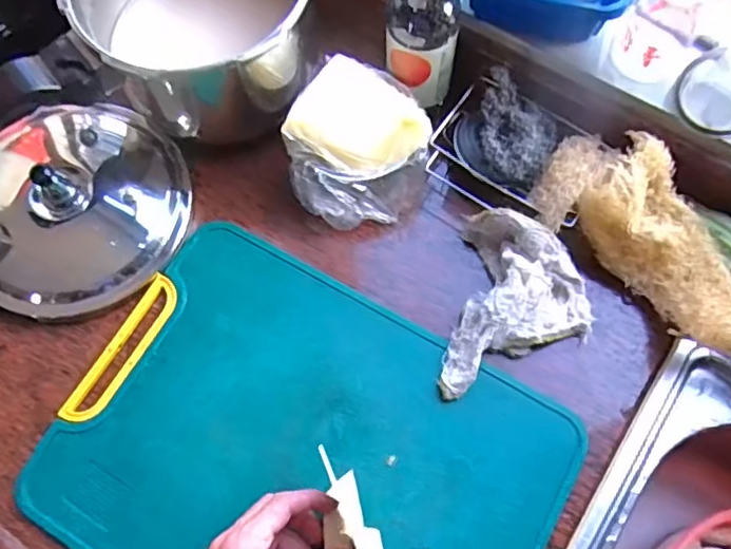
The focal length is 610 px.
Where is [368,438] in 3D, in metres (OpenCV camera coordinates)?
(0.003, 0.138, 0.519)

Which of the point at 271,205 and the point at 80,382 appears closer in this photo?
the point at 80,382

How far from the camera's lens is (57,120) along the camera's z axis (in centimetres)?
71.8

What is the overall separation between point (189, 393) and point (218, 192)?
7.78 inches

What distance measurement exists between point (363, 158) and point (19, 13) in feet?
1.979

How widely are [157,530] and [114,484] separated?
5.4 centimetres

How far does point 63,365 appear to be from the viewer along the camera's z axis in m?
0.545

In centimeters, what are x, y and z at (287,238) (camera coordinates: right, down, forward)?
(-7.5, -3.5, 58.8)

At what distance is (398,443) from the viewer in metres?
0.516

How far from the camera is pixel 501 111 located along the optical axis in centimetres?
55.6

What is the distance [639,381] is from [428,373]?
0.603 ft

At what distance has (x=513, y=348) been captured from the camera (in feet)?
1.746

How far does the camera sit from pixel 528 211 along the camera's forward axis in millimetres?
555

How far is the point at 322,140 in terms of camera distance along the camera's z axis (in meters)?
0.530

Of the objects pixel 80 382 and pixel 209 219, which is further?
pixel 209 219

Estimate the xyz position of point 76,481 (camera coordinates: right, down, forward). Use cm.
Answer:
(-23.9, 17.1, 50.8)

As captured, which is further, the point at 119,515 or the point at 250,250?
the point at 250,250

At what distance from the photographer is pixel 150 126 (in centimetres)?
62.0

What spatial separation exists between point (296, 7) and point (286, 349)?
28.7cm

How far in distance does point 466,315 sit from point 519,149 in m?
0.153

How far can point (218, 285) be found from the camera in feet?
1.850
